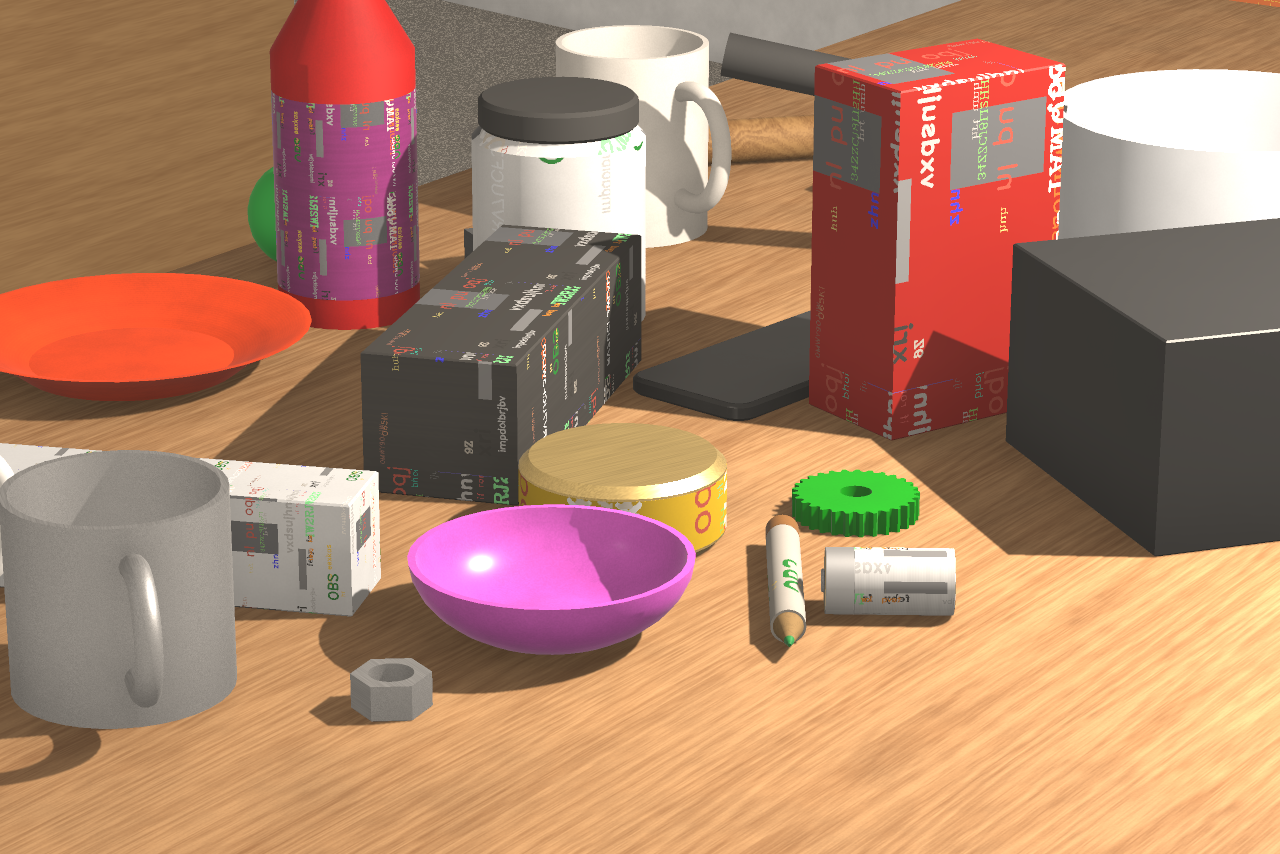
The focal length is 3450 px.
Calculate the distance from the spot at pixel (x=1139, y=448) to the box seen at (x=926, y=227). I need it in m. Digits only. 0.16
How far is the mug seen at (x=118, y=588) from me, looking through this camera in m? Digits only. 1.22
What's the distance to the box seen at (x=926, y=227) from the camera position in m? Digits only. 1.50
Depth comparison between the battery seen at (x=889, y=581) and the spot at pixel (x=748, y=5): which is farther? spot at pixel (x=748, y=5)
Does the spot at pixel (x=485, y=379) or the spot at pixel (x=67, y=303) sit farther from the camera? spot at pixel (x=67, y=303)
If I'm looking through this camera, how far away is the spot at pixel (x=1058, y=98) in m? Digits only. 1.53
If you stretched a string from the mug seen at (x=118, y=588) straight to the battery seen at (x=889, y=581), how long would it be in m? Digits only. 0.30
